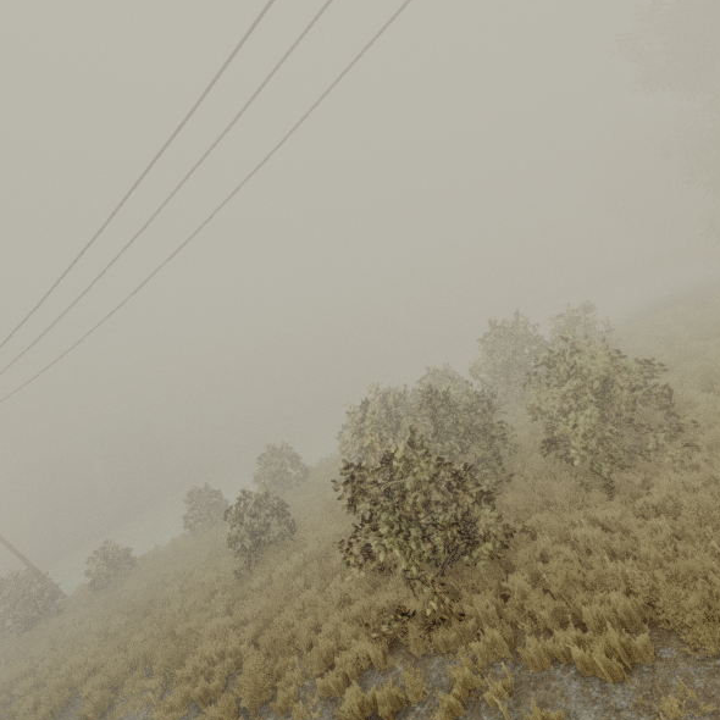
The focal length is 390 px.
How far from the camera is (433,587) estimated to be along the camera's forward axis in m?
6.20

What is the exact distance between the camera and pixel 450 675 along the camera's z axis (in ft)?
17.8

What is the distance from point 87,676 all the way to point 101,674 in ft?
6.69

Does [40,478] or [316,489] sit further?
[40,478]

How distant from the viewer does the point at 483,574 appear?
6.98 m

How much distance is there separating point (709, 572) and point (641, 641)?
1600mm

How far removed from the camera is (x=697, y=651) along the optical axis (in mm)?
4478

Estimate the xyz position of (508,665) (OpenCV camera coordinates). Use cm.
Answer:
(205, 421, 543)

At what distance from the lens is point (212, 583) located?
44.1ft

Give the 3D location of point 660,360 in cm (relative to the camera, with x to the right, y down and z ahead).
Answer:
(1017, 2, 1316)

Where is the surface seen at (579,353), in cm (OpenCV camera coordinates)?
(478, -15, 849)

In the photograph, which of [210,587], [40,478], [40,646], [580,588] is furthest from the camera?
[40,478]

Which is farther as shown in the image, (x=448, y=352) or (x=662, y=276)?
(x=448, y=352)

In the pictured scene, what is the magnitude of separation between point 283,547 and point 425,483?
796 centimetres

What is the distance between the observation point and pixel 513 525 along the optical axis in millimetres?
8072

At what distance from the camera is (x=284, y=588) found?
33.7 feet

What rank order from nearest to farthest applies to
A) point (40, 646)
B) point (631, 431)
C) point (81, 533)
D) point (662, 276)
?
point (631, 431)
point (40, 646)
point (662, 276)
point (81, 533)

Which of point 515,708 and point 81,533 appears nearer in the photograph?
point 515,708

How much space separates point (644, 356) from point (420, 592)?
1174cm
